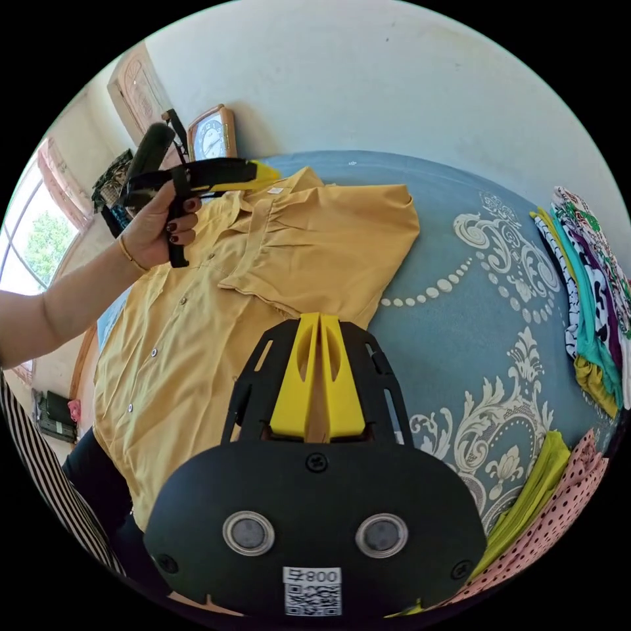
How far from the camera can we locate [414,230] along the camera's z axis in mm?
233

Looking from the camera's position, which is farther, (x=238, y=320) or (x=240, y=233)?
(x=240, y=233)

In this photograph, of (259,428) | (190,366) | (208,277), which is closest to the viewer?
(259,428)

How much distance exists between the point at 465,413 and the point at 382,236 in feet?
0.788

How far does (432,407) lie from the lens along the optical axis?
14.5 cm

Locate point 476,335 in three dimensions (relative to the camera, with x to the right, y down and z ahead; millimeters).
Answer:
(179, 16, 160)

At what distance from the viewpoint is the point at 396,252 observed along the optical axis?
0.221m

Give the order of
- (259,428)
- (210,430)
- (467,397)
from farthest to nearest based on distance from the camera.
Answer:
(210,430) → (467,397) → (259,428)

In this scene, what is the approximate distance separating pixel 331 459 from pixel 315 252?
22.8cm

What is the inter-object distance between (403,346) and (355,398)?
0.133m

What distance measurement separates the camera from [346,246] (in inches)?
9.19

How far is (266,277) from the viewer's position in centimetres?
22.8

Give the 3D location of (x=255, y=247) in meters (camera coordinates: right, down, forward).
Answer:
(-0.094, -0.111, 0.255)

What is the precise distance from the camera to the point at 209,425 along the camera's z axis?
176mm

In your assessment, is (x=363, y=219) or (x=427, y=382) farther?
(x=363, y=219)

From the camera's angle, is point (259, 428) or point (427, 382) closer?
point (259, 428)

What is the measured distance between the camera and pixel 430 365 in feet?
0.535

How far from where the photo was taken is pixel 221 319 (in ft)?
0.766

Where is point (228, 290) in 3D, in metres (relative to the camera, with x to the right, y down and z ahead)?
(-0.134, -0.047, 0.255)

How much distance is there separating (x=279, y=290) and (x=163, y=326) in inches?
9.93

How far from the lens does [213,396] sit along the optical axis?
0.623 feet

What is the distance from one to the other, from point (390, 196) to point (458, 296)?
0.170m

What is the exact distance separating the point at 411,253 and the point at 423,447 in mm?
237
